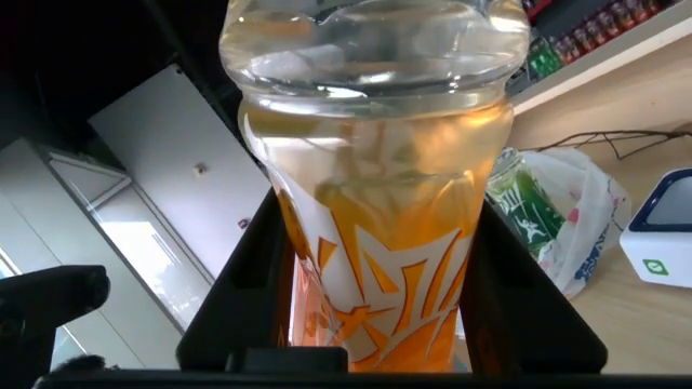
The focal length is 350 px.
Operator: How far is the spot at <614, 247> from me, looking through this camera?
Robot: 0.351m.
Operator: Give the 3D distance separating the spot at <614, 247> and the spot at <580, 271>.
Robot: 0.050m.
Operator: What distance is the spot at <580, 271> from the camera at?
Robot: 0.338m.
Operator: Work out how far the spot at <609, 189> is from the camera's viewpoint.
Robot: 0.332m.
